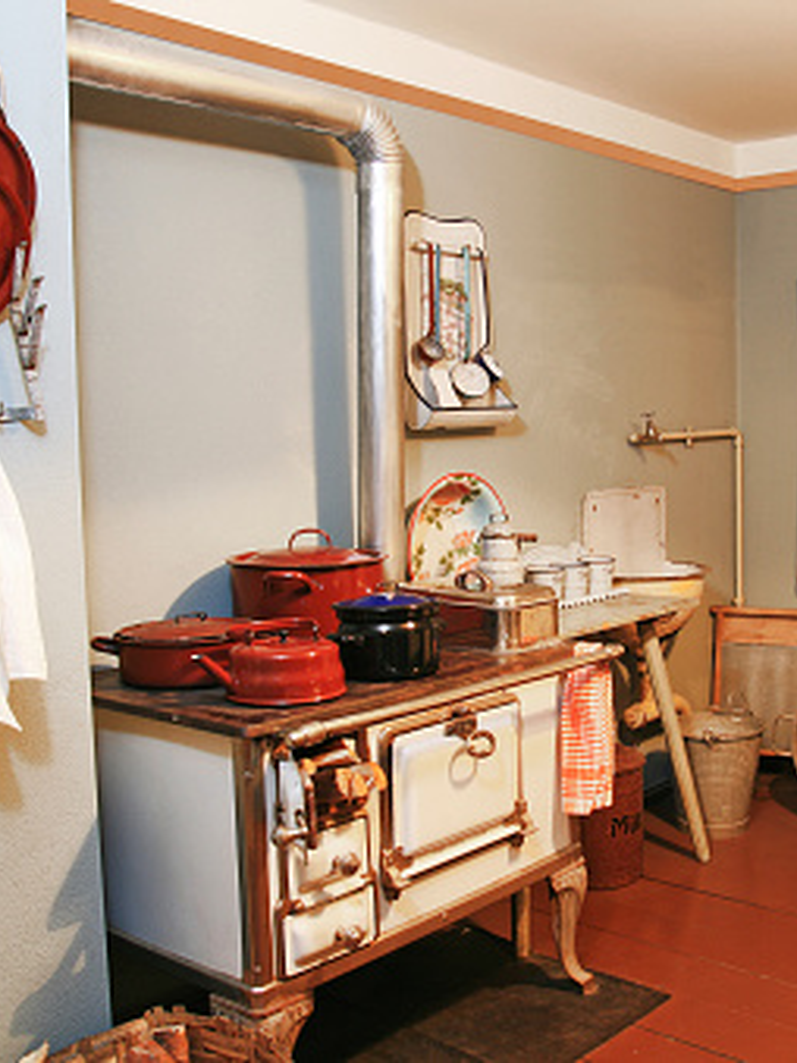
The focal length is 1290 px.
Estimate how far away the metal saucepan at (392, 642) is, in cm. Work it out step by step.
Endpoints: (332, 637), (440, 637)
Real size ≈ 19.6 cm
Size in the image = 440 - 332 = 108 px
Distance = focal length × real size / size in the image = 1290 × 19.6 / 108 = 234.1 cm
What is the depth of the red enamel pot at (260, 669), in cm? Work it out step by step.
Endpoints: (191, 657), (338, 646)
Real size ≈ 24.6 cm
Size in the image = √((338 - 191)² + (657 - 646)²) = 147 px
Distance = focal length × real size / size in the image = 1290 × 24.6 / 147 = 215.9 cm
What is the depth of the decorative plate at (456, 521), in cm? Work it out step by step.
Endpoints: (480, 475), (414, 583)
Real size ≈ 32.3 cm
Size in the image = √((480 - 414)² + (583 - 475)²) = 127 px
Distance = focal length × real size / size in the image = 1290 × 32.3 / 127 = 328.1 cm
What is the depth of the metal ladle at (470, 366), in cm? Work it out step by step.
Endpoints: (464, 246), (474, 398)
Real size ≈ 39.4 cm
Size in the image = √((474 - 464)² + (398 - 246)²) = 152 px
Distance = focal length × real size / size in the image = 1290 × 39.4 / 152 = 334.4 cm
